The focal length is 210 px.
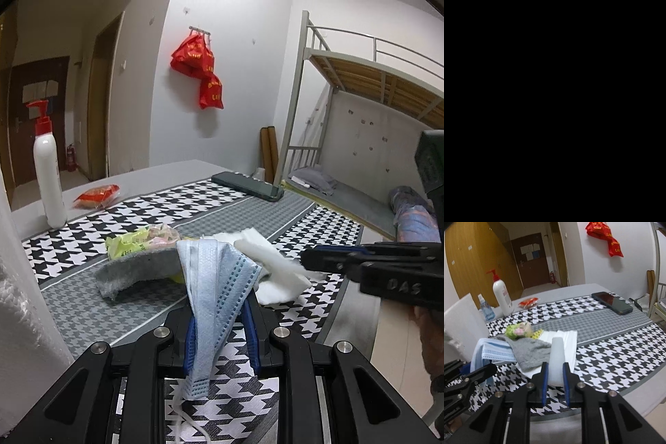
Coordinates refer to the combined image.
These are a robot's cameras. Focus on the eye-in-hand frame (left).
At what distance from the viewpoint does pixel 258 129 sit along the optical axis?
2.121 metres

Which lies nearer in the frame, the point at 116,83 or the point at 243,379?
the point at 243,379

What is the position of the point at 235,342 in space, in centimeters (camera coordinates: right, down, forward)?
(1.1, 10.1, 15.6)

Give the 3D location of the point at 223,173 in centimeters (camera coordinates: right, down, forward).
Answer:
(0.4, -12.3, 52.3)

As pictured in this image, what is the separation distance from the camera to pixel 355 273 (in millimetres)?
113

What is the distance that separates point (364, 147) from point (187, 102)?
5.705 ft

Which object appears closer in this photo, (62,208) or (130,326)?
(130,326)

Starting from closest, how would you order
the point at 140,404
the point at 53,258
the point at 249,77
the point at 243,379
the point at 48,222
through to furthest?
1. the point at 140,404
2. the point at 243,379
3. the point at 53,258
4. the point at 48,222
5. the point at 249,77

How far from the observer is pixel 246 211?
376mm

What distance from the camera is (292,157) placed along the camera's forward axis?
153.8 centimetres

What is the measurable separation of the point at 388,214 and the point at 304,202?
1.528 metres

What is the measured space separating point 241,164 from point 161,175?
69.82 inches

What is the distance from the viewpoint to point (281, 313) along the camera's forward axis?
18.8 cm

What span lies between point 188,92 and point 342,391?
1618 mm

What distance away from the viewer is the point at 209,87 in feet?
4.277

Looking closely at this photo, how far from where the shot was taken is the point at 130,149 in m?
1.465

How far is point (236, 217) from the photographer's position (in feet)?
1.151
